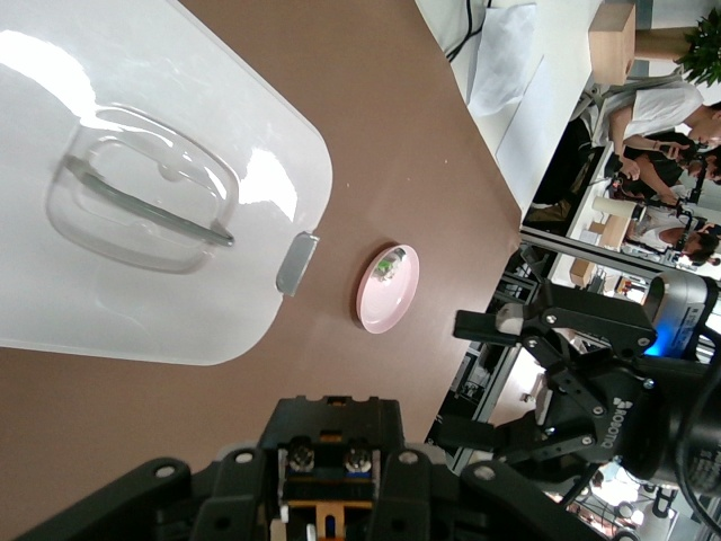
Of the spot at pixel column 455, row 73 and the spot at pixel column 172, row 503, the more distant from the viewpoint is the spot at pixel column 455, row 73.
